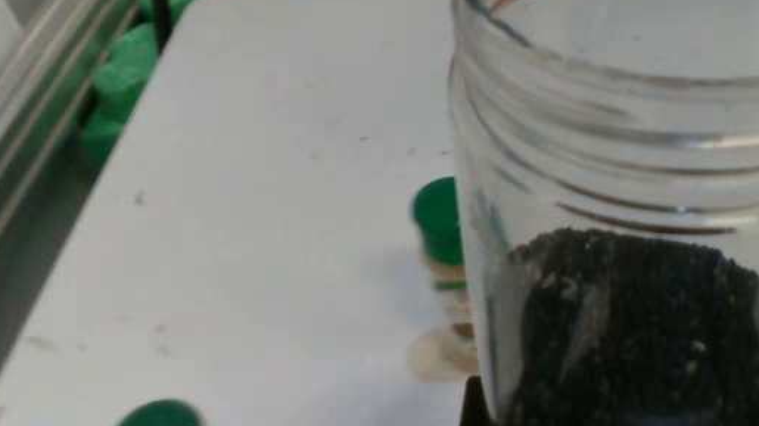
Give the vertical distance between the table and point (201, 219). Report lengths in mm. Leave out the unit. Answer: 0
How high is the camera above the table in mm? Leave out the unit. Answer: 350
